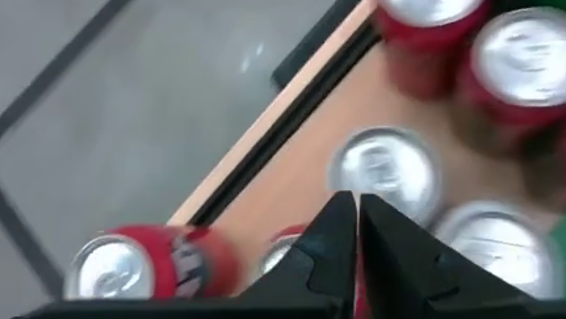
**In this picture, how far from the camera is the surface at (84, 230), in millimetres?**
I'd estimate 1438 mm.

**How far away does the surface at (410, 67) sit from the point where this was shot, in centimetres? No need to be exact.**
Roughly 27 cm from the viewpoint.

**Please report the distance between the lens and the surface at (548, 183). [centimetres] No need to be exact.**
About 26 cm.

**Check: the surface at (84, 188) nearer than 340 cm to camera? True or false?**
true

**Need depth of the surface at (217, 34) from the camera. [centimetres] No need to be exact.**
Around 141 cm.

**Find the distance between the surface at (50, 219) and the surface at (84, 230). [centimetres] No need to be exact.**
~14 cm

